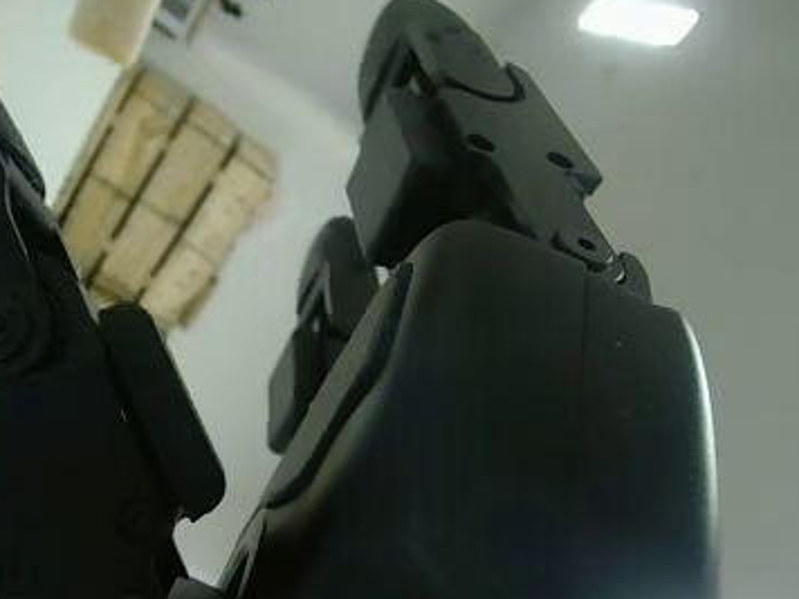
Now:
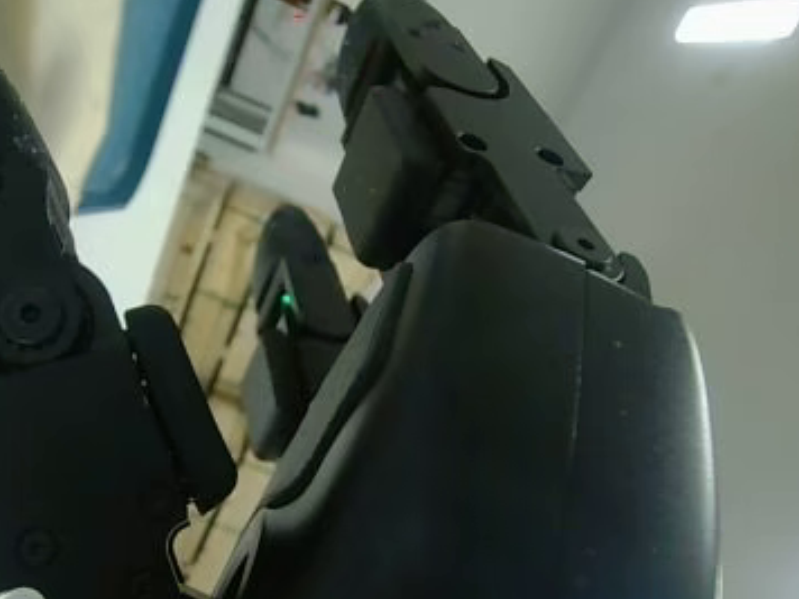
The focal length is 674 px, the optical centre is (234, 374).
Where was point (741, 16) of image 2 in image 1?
[641, 17]
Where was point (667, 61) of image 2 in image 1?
[569, 45]
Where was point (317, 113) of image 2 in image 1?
[240, 13]
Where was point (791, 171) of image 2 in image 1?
[648, 171]
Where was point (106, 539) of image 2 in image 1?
on the gripper
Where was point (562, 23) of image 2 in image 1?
out of view
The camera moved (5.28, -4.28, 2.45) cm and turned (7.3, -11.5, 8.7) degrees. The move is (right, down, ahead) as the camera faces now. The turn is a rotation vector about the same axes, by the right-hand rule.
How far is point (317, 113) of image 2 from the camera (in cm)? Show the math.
Match in image 1: (240, 13)
Lens distortion: small
With the camera's turn undone = (240, 13) rotated by (-7.3, 11.5, -8.7) degrees = (326, 106)
Disparity in x = 326 - 317 = 9 px, too small to triangulate
Depth by eye ≈ 374.3 cm
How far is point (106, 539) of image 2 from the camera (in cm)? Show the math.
Match in image 1: it moves with the camera, so can't triangulate
Depth by eye ≈ 7.2 cm
